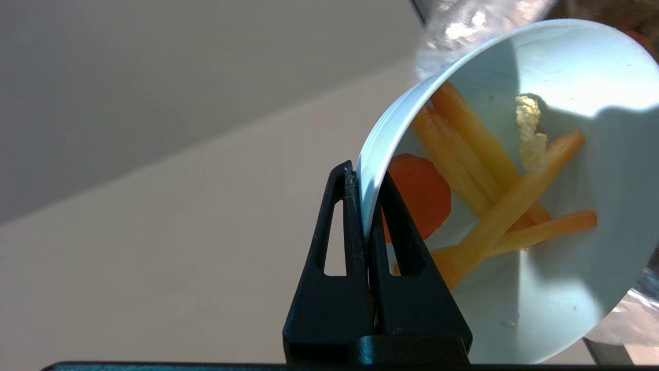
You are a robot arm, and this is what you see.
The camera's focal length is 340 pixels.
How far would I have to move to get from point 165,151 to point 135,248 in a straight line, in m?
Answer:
The distance is about 0.081 metres.
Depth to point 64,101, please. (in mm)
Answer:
Roughly 251 millimetres from the viewpoint.
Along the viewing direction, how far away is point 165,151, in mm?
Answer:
I'd estimate 274 millimetres.
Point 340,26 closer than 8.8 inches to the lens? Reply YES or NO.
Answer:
NO
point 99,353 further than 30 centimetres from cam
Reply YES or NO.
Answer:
NO
